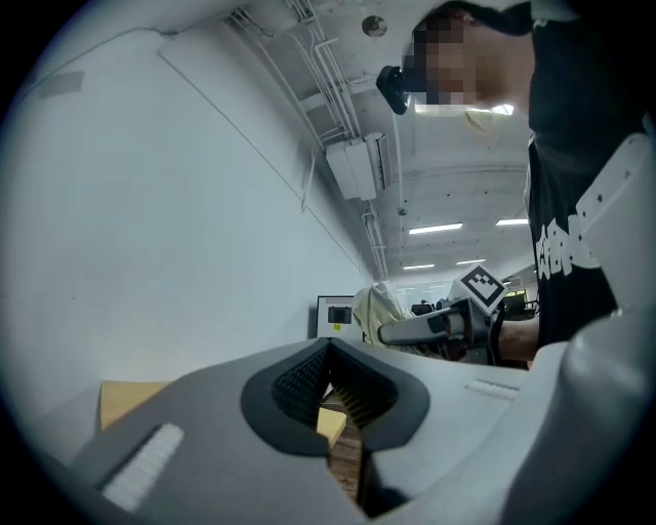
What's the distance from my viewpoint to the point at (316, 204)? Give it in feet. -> 5.9 feet
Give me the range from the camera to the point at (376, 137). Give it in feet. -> 4.9 feet
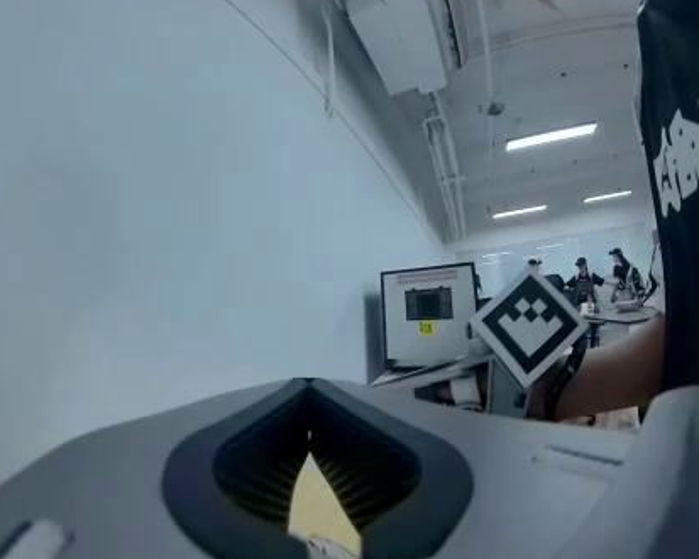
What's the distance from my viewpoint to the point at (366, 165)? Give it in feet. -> 5.2 feet
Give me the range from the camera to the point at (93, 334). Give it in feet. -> 0.9 feet
